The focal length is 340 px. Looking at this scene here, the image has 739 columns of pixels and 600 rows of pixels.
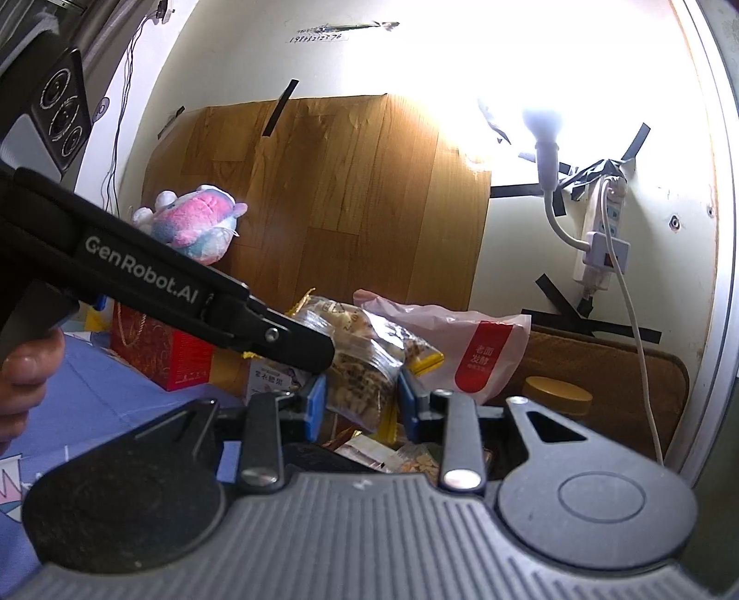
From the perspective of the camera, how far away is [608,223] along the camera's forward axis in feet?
1.169

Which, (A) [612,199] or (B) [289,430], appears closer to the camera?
(B) [289,430]

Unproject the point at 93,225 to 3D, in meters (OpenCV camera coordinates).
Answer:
(-0.070, -0.019, 0.069)

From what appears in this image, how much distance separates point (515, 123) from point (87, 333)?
2.771ft

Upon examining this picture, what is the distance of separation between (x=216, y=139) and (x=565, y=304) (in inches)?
27.46

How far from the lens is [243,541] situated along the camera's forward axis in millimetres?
39

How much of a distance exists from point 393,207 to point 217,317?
0.425 metres

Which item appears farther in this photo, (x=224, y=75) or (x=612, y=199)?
(x=224, y=75)

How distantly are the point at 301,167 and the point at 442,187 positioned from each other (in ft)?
0.780

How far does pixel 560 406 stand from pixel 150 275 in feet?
1.271

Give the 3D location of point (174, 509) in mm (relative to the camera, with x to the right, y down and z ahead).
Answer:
(-30, 35, 42)

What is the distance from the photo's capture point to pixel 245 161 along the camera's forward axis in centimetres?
58.9

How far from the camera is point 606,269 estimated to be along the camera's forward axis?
1.138 feet

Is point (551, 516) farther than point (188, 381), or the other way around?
point (188, 381)

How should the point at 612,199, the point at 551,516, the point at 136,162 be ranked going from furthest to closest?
the point at 136,162
the point at 612,199
the point at 551,516

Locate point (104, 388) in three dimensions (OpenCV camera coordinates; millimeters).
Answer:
(-375, 136, 388)

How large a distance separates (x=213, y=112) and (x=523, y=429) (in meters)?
0.788

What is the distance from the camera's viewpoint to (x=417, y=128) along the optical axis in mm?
473

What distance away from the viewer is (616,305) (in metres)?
0.385

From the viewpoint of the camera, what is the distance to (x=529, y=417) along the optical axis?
0.263ft

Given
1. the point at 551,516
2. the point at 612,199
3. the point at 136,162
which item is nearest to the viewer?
the point at 551,516

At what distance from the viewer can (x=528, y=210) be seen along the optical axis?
433mm

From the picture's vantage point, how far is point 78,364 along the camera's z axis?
1.357ft
